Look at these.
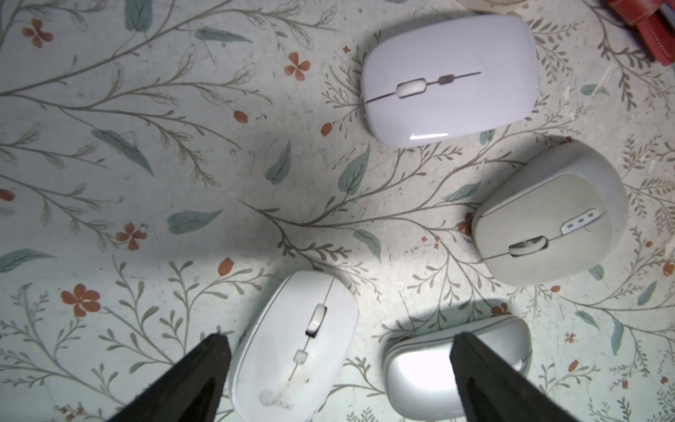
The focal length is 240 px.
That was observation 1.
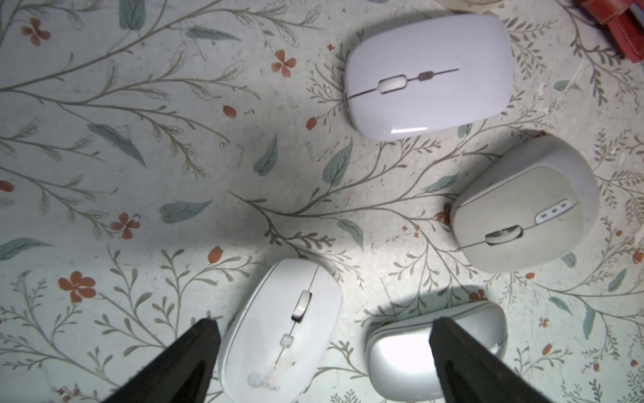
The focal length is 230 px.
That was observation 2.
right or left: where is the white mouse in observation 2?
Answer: Right
